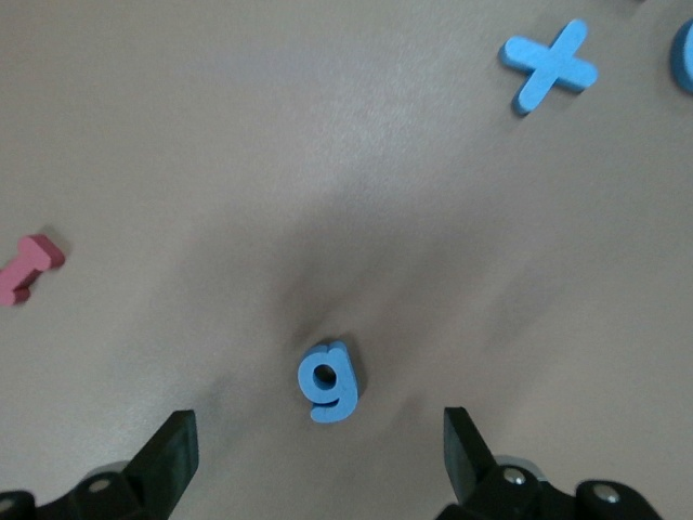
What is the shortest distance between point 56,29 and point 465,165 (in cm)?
17.5

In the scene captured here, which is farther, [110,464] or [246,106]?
[110,464]

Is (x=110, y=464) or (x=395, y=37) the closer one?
(x=395, y=37)

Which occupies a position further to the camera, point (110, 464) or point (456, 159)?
point (110, 464)

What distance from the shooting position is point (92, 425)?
0.192 metres

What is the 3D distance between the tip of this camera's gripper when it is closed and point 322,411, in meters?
0.019

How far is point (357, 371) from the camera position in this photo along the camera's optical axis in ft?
0.610

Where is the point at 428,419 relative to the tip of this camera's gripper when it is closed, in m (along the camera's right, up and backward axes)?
(0.047, -0.012, -0.025)

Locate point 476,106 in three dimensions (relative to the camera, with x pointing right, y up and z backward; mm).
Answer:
(52, 63, -170)

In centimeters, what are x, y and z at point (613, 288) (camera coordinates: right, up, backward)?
(11.4, -1.2, -17.9)

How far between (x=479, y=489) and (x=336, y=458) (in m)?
0.106

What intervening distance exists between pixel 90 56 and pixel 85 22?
0.013 meters

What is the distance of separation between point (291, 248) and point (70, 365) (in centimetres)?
11.5

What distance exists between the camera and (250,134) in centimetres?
17.3

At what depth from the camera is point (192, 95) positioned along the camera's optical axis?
0.171m

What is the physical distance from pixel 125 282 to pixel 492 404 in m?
0.172

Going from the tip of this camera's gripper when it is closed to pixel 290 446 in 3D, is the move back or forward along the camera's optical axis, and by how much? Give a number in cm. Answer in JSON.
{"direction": "forward", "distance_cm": 2.8}

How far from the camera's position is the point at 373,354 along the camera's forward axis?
18.5 cm

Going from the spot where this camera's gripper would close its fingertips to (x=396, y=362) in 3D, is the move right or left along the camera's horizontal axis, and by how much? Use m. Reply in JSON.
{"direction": "right", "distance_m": 0.032}

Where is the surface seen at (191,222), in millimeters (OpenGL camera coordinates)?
(-67, 17, -178)

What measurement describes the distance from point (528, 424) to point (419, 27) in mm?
177

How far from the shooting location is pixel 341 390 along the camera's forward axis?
17.8cm

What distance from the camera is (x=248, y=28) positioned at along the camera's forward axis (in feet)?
0.549

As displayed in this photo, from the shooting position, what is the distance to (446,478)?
0.632 feet

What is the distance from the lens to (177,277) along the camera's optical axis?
18.2cm
